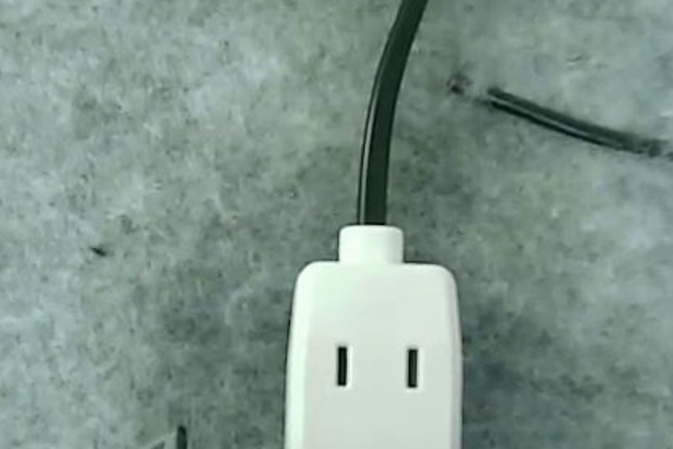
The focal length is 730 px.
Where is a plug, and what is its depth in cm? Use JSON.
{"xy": [373, 365], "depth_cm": 12.0}
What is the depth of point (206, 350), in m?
0.145
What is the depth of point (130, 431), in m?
0.145
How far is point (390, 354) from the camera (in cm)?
12.0
